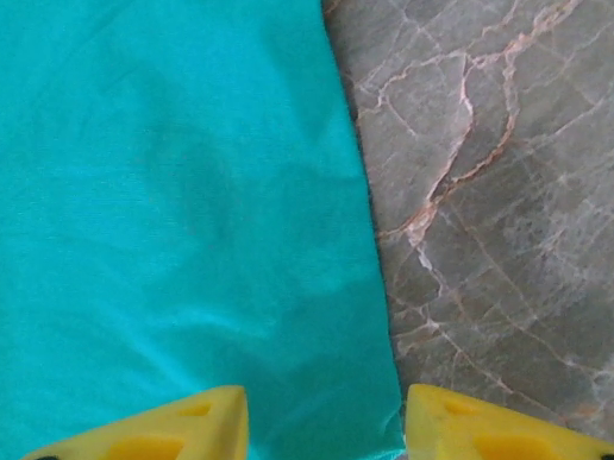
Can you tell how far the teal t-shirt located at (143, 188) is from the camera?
Around 120 mm.
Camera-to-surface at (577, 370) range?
Around 93 mm.
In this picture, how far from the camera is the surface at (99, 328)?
Around 131 mm.
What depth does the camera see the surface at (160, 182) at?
Around 118 mm.
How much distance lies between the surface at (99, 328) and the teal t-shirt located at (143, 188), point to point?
Around 43 mm.
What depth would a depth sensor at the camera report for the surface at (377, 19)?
Around 99 mm.
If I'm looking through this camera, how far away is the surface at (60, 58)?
Around 127 mm.
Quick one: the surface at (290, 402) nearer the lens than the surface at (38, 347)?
Yes.
